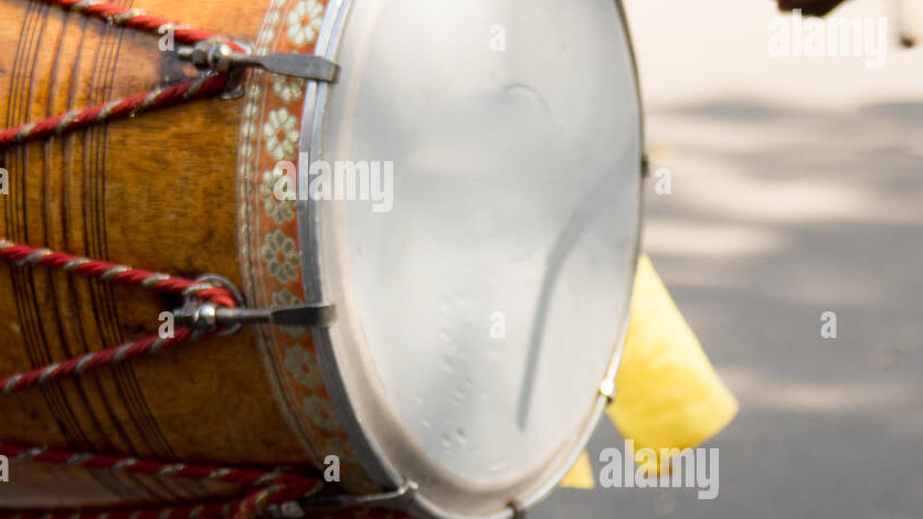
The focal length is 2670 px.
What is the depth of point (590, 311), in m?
1.464
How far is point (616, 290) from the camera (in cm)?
149.3
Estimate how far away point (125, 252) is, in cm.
131.5
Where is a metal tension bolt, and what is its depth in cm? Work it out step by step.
Location: (255, 315)
Opposite edges: (174, 315), (335, 315)
Size in the image = 335 - 174 = 161 px
Real size ≈ 7.8 cm
Depth = focal length * real size / size in the image = 2670 * 7.8 / 161 = 129.4 cm
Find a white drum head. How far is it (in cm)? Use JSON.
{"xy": [477, 186], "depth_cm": 136.4}
